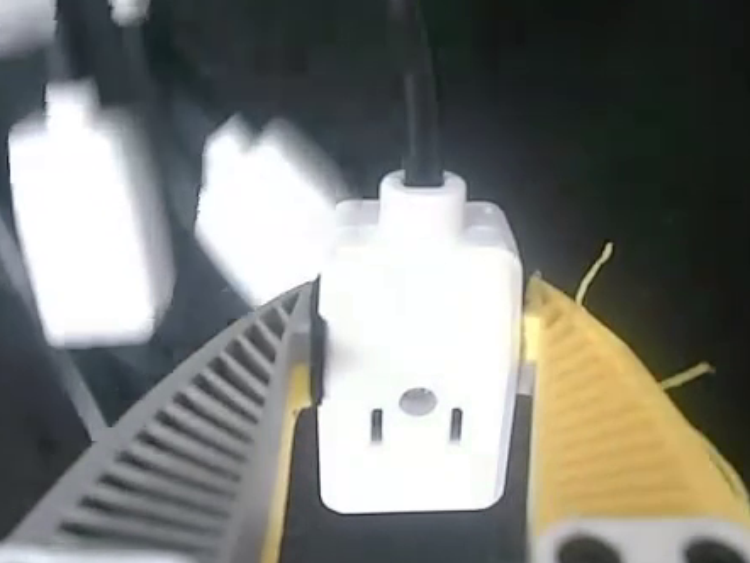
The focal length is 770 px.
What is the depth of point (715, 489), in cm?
8.5
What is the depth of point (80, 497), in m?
0.08
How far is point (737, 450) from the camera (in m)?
0.24
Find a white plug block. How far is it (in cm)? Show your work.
Pixel: (419, 278)
Edges: (327, 342), (517, 345)
Span in the image = √((517 - 327)² + (345 - 342)²) = 190 px
Physical span ≈ 3.1 cm
Distance from the camera = focal length · physical span / span in the image = 770 · 3.1 / 190 = 12.6 cm
